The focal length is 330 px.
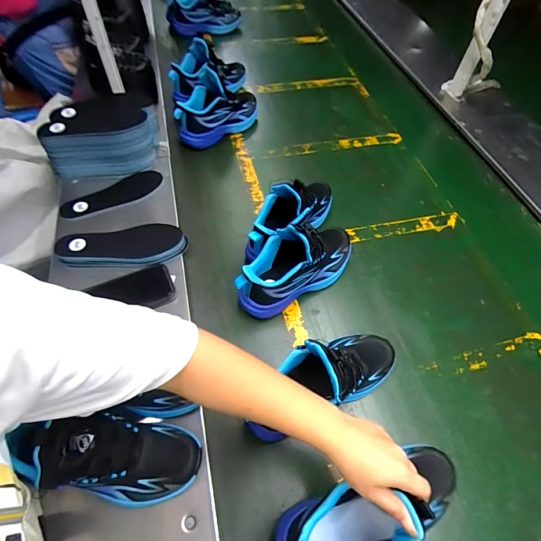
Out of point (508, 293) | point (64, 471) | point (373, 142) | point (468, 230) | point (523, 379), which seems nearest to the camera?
point (64, 471)

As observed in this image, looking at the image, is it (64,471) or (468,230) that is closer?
(64,471)

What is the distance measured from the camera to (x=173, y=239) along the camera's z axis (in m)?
0.619

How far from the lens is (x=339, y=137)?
2.981 feet

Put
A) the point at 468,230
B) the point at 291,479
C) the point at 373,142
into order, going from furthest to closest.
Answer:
the point at 373,142 > the point at 468,230 > the point at 291,479

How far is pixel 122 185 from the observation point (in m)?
0.746

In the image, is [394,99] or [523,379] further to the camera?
[394,99]

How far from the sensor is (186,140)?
0.803 meters

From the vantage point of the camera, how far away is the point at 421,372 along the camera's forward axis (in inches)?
21.84

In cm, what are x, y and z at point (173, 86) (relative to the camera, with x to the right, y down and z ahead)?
(-25.6, -48.5, 87.7)

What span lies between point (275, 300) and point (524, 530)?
45.7 cm

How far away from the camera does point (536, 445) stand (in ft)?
1.628

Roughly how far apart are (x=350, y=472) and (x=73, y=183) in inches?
29.82

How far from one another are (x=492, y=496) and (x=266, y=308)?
1.354ft

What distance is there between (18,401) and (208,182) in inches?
25.61

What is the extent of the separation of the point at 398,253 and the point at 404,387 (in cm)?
27.6

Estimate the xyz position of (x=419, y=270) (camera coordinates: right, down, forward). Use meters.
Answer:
(0.298, 0.001, 0.665)

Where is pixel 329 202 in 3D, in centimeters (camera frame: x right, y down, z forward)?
(12.6, -14.4, 70.4)

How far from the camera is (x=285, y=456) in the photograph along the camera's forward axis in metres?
0.476

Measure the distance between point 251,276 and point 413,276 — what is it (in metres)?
0.345

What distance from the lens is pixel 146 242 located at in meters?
0.614

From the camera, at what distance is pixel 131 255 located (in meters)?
0.592

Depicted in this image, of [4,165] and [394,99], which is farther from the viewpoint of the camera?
[394,99]
